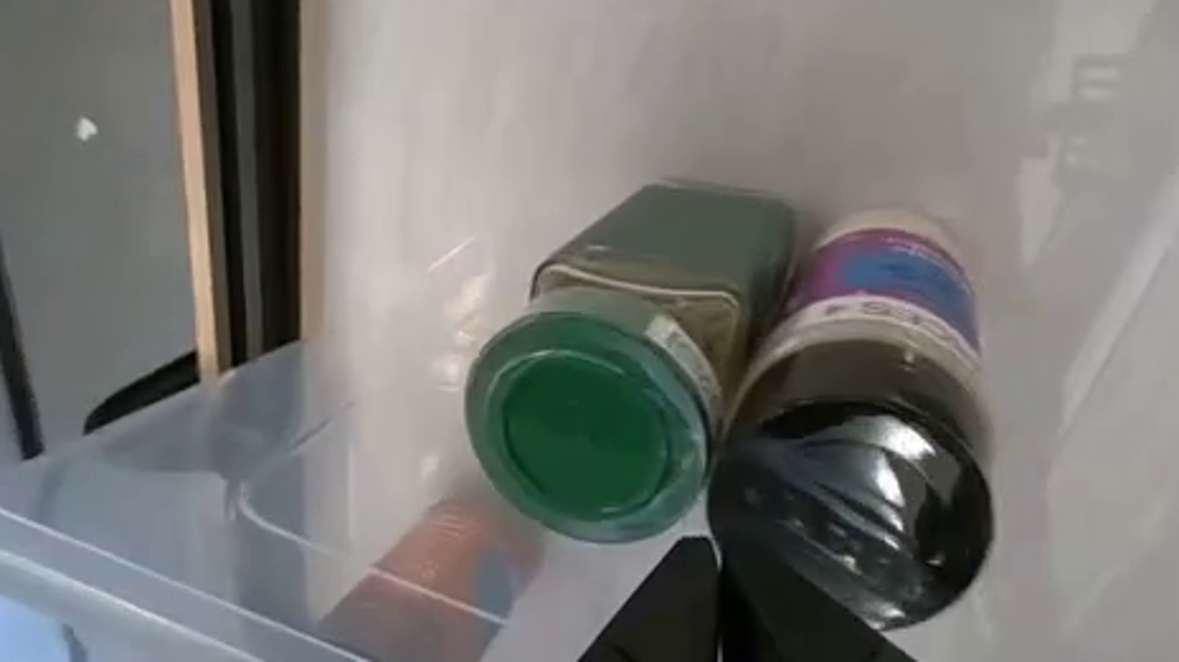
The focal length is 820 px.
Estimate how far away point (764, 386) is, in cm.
13.5
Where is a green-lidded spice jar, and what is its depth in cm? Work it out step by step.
Position in the image: (604, 374)
Edge pixels: (527, 308), (724, 388)
Size in the image = √((724 − 527)² + (388 − 308)²) = 213 px
Actual size ≈ 3.6 cm
Distance from the camera = focal length × actual size ÷ size in the image = 820 × 3.6 ÷ 213 = 13.9 cm
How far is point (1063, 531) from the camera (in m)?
0.236
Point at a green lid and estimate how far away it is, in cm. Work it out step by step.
Position in the image: (586, 424)
Edge pixels: (531, 308), (642, 536)
Size in the image = √((642 − 531)² + (536 − 308)²) = 254 px
Actual size ≈ 4.4 cm
Distance from the camera = focal length × actual size ÷ size in the image = 820 × 4.4 ÷ 254 = 14.2 cm
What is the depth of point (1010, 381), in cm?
22.1
